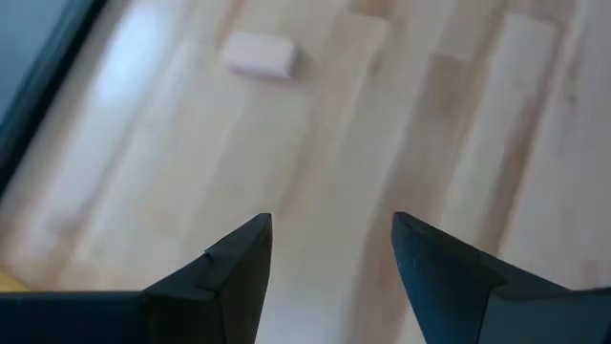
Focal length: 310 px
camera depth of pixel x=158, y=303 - 38 mm
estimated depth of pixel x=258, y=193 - 243 mm
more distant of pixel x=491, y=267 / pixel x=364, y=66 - Pixel x=364, y=66
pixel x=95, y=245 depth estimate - 255 mm
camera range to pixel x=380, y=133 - 238 mm
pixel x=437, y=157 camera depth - 228 mm
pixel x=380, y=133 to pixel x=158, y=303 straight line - 219 mm
